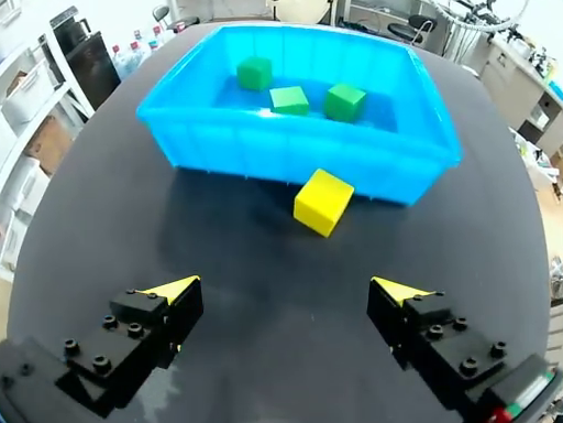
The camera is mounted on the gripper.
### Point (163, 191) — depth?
approximately 18.8 cm

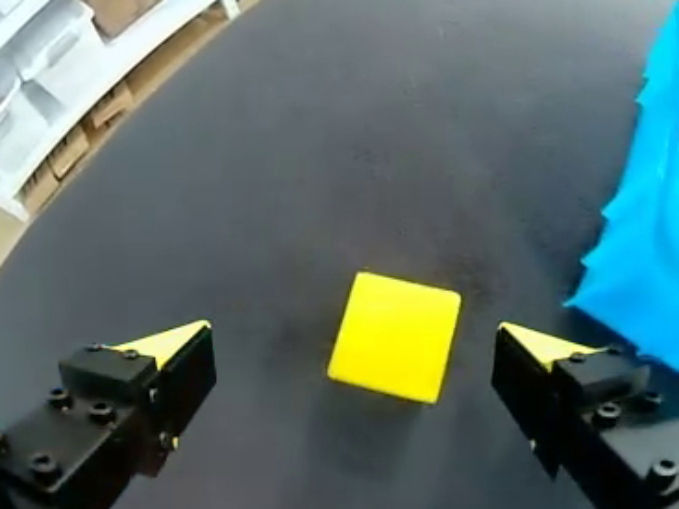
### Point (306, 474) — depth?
approximately 11.9 cm

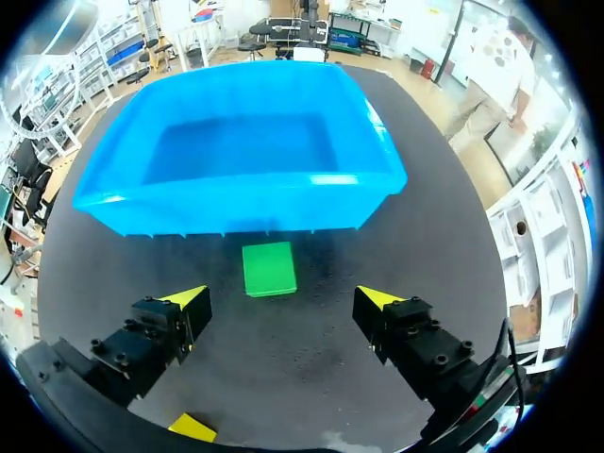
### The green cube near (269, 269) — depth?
approximately 11.5 cm

